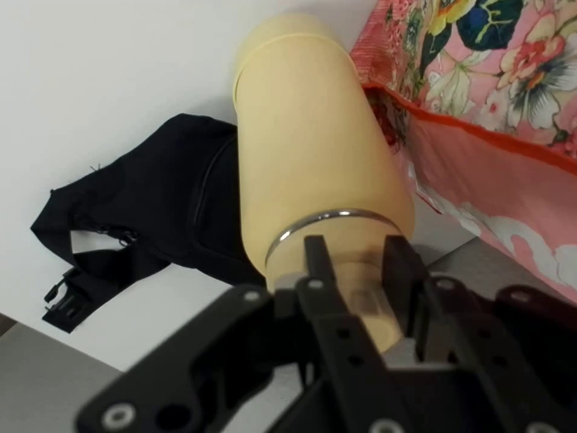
> depth of pixel x=481, y=300
Give it in mm.
131
> distance pixel x=194, y=21 and pixel x=82, y=356
Give it in mm.
994
> Check whether the distance from the camera to pixel x=201, y=56 is below 500 millimeters. Write 1 for yes and 0 for no.
1
> Checking: how far is pixel x=401, y=272 from my camera right now in mm?
146
> need distance pixel x=291, y=55 to pixel x=537, y=406
Give it in mm.
231
> quick q: pixel x=537, y=406 farther from cam than pixel x=194, y=21? Write 1 for yes and 0 for no.
0
> Range to pixel x=82, y=356 in mm?
1078
